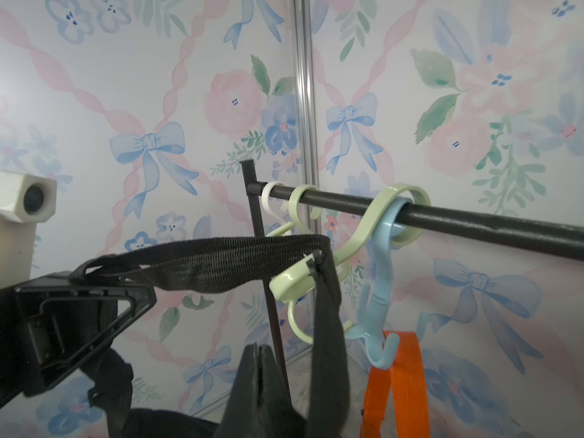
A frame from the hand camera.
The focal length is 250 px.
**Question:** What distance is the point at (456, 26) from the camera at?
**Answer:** Along the camera's viewing axis, the point at (456, 26) is 40.1 centimetres out.

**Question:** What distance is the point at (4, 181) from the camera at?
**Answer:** Along the camera's viewing axis, the point at (4, 181) is 13.4 centimetres out.

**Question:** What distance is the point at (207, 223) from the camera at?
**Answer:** Along the camera's viewing axis, the point at (207, 223) is 58.0 centimetres out.

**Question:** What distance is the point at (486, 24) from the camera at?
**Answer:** Along the camera's viewing axis, the point at (486, 24) is 37.6 centimetres out.

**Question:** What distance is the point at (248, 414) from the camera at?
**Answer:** Along the camera's viewing axis, the point at (248, 414) is 6.2 centimetres out.

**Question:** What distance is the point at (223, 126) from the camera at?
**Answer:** Along the camera's viewing axis, the point at (223, 126) is 55.9 centimetres out.

